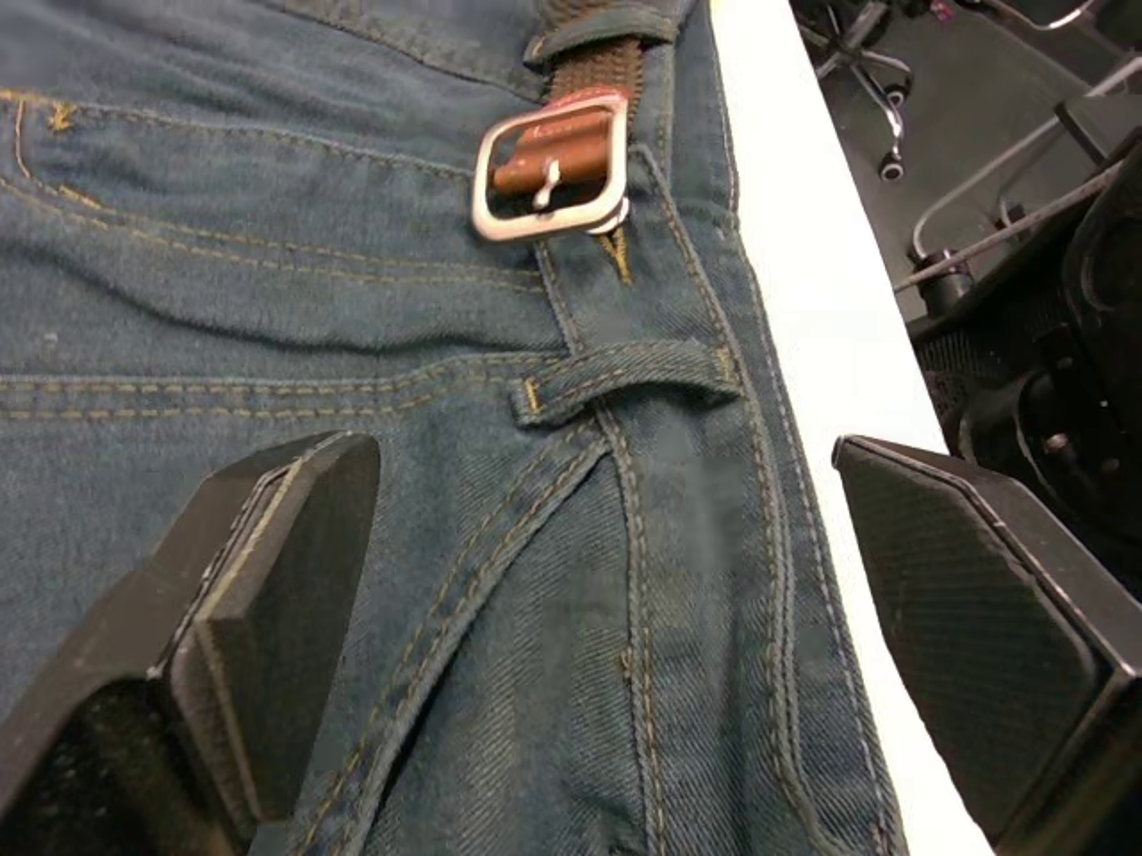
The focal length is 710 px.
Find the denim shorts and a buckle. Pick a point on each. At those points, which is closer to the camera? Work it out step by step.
Denim shorts: at (596, 658), depth: about 13.5 cm
Buckle: at (573, 141), depth: about 18.9 cm
Compare the depths: 13.5 < 18.9
Closer to the camera: denim shorts
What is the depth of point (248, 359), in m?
0.166
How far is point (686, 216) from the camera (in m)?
0.220
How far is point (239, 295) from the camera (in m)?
0.171
